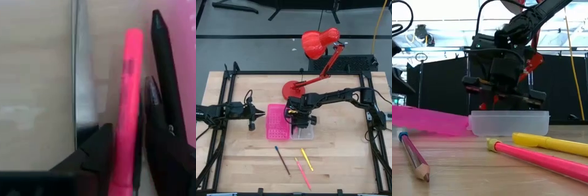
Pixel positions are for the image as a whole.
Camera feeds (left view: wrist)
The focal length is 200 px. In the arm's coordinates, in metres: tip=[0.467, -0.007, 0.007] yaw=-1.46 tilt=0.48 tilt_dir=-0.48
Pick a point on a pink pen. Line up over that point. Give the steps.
Pink pen: at (128, 90)
Going straight down, the gripper lands at: (128, 129)
Offset right in the image ~ -0.008 m
Offset up in the image ~ 0.021 m
Image right, in the arm's axes = (cos(yaw), sin(yaw)) = (cos(-1.46), sin(-1.46)) = (0.111, -0.994)
Image up, in the arm's axes = (-sin(yaw), cos(yaw)) = (0.994, 0.111)
Move = offset right * image right + offset up * image up = -0.008 * (0.111, -0.994) + 0.021 * (0.994, 0.111) = (0.020, 0.010) m
New position = tip + move = (0.467, -0.007) + (0.020, 0.010) = (0.487, 0.003) m
Length of the move = sqrt(0.020**2 + 0.010**2) = 0.022 m
Lined up to begin with (within 0.02 m)? 0.022 >= 0.02, so no
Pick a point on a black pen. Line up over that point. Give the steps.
Black pen: at (165, 77)
Going straight down, the gripper lands at: (128, 129)
Offset right in the image ~ 0.014 m
Offset up in the image ~ 0.029 m
Image right, in the arm's axes = (cos(yaw), sin(yaw)) = (cos(-1.46), sin(-1.46)) = (0.111, -0.994)
Image up, in the arm's axes = (-sin(yaw), cos(yaw)) = (0.994, 0.111)
Move = offset right * image right + offset up * image up = 0.014 * (0.111, -0.994) + 0.029 * (0.994, 0.111) = (0.030, -0.011) m
New position = tip + move = (0.467, -0.007) + (0.030, -0.011) = (0.497, -0.018) m
Length of the move = sqrt(0.030**2 + (-0.011)**2) = 0.032 m
Lined up to begin with (within 0.02 m)? 0.032 >= 0.02, so no
